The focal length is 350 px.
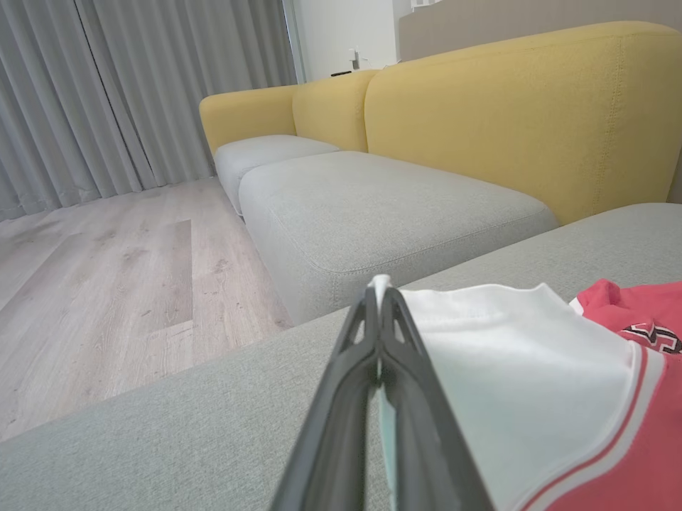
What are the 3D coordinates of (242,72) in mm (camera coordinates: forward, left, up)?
(3156, 850, 1592)

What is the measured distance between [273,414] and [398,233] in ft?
1.396

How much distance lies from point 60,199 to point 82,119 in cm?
66.9

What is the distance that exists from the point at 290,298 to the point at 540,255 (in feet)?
1.602

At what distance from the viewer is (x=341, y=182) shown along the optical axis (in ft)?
3.112

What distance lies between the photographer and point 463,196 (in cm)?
73.2

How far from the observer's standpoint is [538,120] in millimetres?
737

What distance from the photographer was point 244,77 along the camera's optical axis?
10.398 feet

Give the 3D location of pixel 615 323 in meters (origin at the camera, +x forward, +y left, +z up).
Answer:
(0.227, -0.197, -0.049)

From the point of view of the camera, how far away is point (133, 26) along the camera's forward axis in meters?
2.801

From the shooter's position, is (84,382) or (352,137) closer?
(84,382)

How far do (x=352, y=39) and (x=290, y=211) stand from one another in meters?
1.731

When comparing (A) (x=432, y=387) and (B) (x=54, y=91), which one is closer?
(A) (x=432, y=387)

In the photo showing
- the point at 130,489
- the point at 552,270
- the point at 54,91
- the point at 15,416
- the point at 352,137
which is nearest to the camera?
the point at 130,489

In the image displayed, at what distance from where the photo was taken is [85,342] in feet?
3.620

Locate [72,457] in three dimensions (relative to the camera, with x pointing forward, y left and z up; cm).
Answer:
(27.6, 21.0, -15.8)

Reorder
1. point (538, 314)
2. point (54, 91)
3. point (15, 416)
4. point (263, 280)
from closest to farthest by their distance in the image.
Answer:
point (538, 314) < point (15, 416) < point (263, 280) < point (54, 91)

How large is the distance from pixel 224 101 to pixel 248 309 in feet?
6.196

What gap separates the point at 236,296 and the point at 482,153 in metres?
0.903

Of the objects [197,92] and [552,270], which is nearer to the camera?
[552,270]

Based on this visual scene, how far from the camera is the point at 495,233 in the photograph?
63.7cm

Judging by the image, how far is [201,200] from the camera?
8.317ft

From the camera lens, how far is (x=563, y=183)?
716mm
